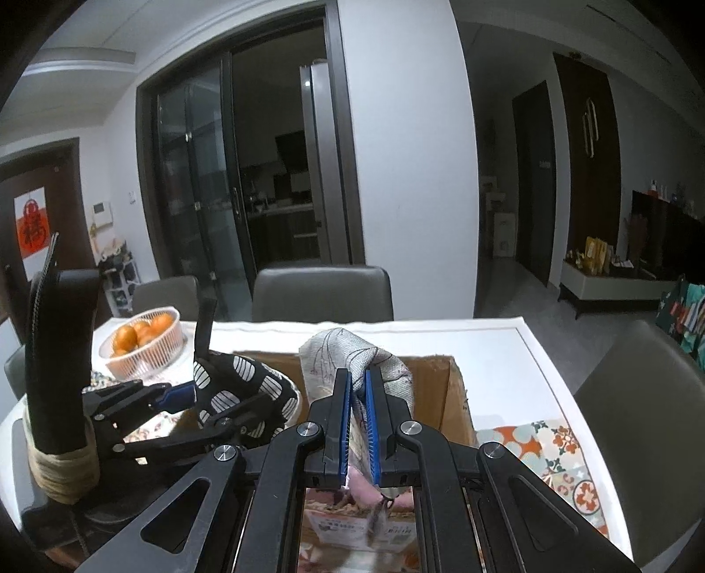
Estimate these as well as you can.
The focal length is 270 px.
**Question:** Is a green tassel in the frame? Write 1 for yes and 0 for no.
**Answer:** 0

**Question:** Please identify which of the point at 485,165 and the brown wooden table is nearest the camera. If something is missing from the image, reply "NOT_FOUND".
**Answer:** NOT_FOUND

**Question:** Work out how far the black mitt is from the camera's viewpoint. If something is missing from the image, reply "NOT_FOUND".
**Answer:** 15.4 cm

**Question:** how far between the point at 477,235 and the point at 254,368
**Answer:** 130.7 cm

